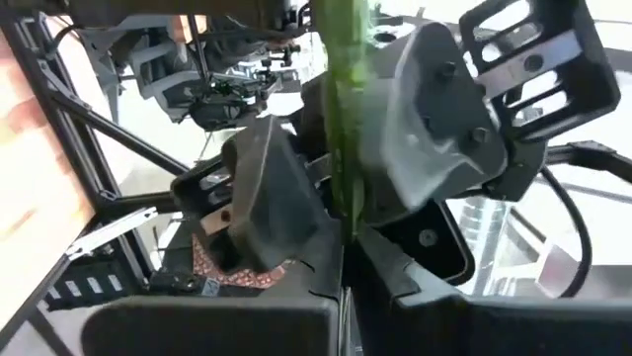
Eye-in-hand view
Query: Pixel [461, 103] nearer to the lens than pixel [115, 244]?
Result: yes
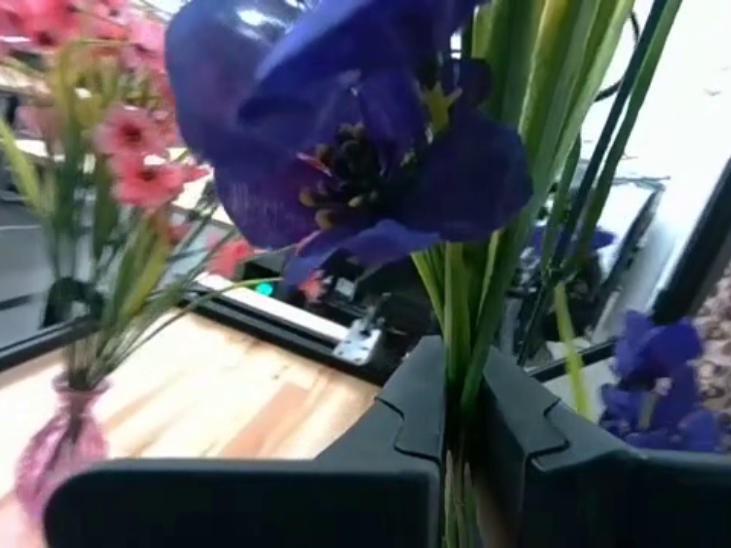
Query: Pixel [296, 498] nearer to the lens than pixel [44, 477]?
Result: yes
